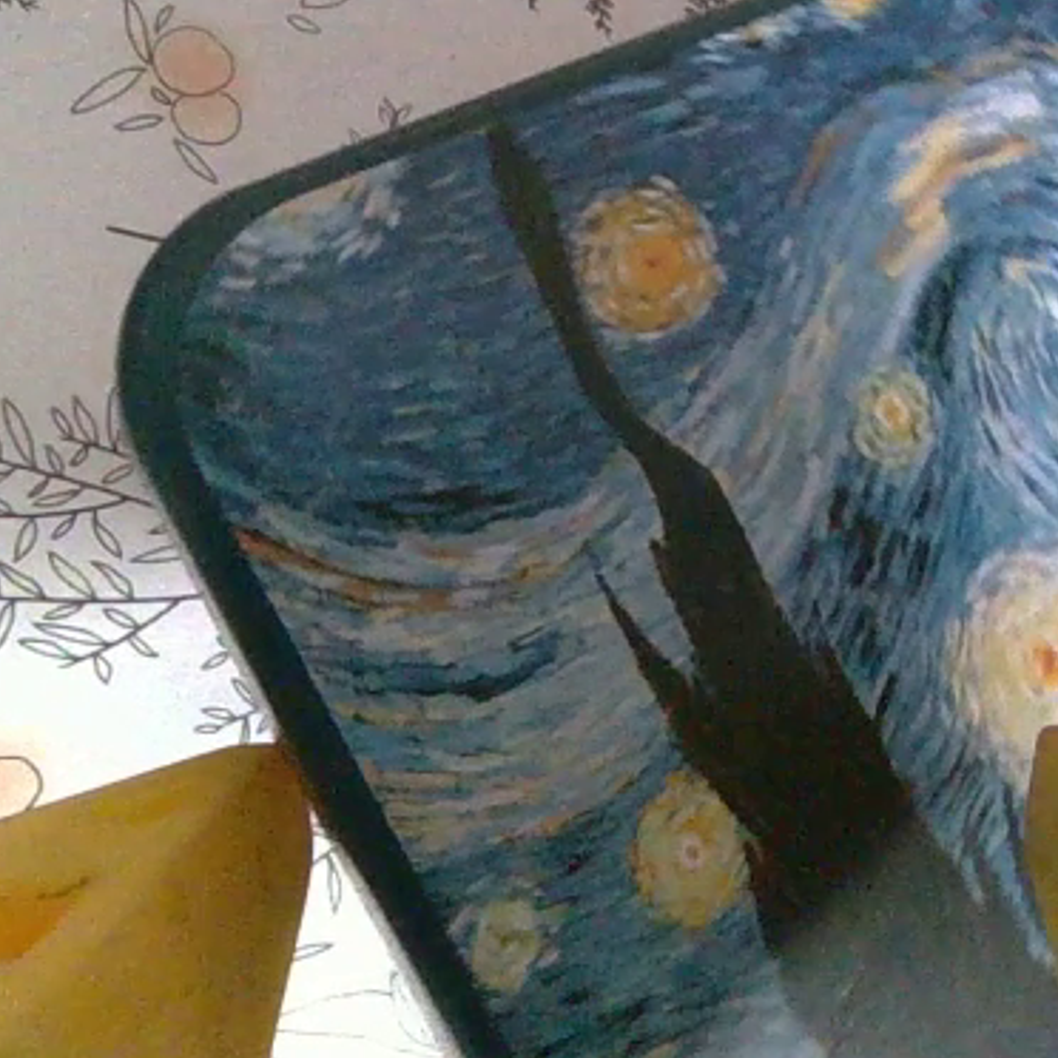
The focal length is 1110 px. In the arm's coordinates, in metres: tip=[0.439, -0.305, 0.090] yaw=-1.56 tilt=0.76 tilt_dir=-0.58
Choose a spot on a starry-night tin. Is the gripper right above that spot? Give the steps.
Starry-night tin: at (994, 334)
Where the gripper would land: (668, 791)
Offset right in the image ≈ 0.031 m
Offset up in the image ≈ 0.040 m
Image right, in the arm's axes = (cos(yaw), sin(yaw)) = (cos(-1.56), sin(-1.56)) = (0.011, -1.000)
Image up, in the arm's axes = (-sin(yaw), cos(yaw)) = (1.000, 0.011)
Move = offset right × image right + offset up × image up = 0.031 × (0.011, -1.000) + 0.040 × (1.000, 0.011) = (0.040, -0.031) m
New position = tip + move = (0.439, -0.305) + (0.040, -0.031) = (0.479, -0.336) m
Length of the move = √(0.040² + (-0.031)²) = 0.051 m
Lined up (within 0.02 m)? 0.051 ≥ 0.02, so no
